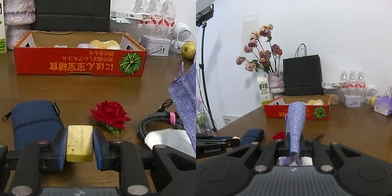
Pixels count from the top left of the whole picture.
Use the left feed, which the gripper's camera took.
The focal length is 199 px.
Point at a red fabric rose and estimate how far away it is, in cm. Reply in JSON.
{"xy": [110, 116], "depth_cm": 29.5}
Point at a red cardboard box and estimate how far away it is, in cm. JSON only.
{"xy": [79, 66], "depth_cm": 48.0}
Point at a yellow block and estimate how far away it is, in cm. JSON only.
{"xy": [79, 143], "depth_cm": 12.9}
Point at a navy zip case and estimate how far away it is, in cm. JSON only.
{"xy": [35, 121], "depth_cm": 26.8}
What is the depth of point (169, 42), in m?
0.697
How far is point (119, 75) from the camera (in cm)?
49.7
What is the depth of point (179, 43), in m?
0.776
